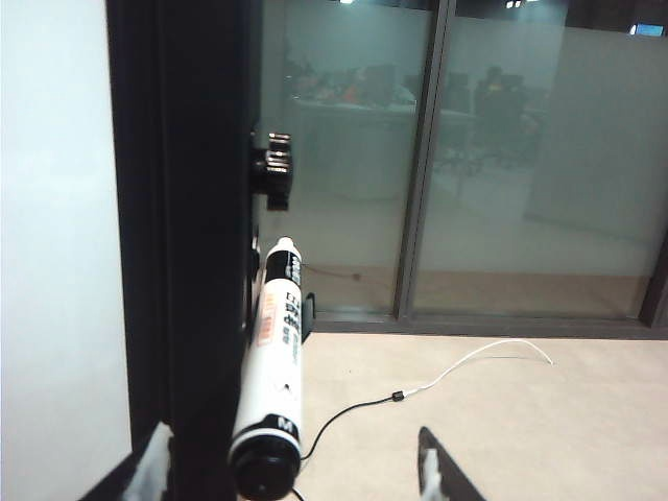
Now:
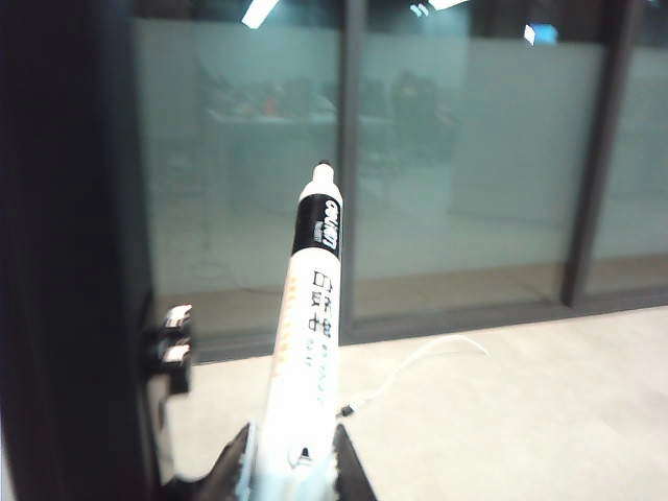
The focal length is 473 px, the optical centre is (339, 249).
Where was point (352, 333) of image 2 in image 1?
[411, 323]
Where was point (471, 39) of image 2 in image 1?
[565, 33]
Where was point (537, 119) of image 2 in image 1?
[630, 123]
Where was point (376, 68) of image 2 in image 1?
[462, 60]
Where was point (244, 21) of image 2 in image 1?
[336, 8]
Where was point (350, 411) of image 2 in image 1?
[401, 397]
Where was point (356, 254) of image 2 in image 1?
[422, 245]
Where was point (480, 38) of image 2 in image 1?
[576, 30]
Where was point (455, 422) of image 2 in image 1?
[509, 426]
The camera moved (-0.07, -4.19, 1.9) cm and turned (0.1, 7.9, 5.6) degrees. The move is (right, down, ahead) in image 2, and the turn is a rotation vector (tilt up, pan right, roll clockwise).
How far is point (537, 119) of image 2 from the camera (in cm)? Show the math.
Same point in image 1: (630, 123)
Lens distortion: small
With the camera's turn undone = (630, 123) rotated by (-0.1, -7.9, -5.6) degrees = (534, 110)
Disparity in y = 110 - 119 = -9 px, too small to triangulate
Depth by eye ≈ 174.8 cm
